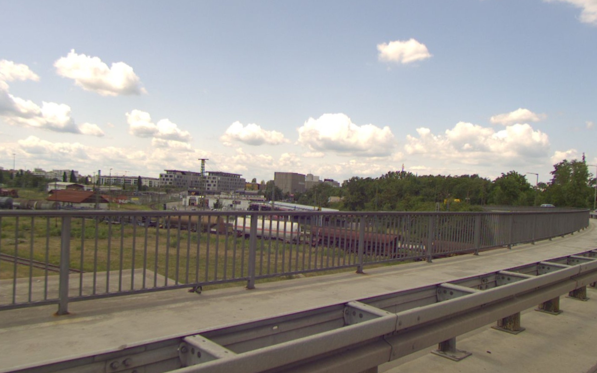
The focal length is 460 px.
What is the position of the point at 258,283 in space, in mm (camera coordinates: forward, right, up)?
(44920, -4048, -9307)

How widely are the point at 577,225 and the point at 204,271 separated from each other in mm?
38033

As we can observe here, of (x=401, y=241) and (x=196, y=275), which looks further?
(x=196, y=275)

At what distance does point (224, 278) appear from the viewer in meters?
46.6

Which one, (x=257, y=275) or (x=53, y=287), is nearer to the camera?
(x=53, y=287)

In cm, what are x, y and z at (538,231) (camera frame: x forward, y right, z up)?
(1471, 746, -135)

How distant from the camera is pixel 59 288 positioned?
124 feet

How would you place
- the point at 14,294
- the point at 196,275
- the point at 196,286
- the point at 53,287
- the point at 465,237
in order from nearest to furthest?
the point at 465,237 < the point at 14,294 < the point at 53,287 < the point at 196,286 < the point at 196,275

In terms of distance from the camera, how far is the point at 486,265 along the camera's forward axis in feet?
30.6

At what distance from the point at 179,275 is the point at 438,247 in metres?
40.5

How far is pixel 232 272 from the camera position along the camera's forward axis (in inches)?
1985

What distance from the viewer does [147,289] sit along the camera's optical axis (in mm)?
41862

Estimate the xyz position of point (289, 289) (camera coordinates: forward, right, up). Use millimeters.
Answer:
(43469, -956, -9511)

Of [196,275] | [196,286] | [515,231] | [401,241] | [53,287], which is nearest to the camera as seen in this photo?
[401,241]

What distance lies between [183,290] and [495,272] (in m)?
37.4

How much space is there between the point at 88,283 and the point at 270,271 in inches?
789

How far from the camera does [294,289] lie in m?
43.4

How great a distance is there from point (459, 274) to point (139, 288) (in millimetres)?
36764

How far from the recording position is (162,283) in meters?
43.4

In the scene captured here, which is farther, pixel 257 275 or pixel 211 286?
pixel 257 275

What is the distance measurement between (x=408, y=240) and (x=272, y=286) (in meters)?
36.9

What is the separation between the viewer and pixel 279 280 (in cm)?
4790

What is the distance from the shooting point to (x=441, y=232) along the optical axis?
9587 millimetres
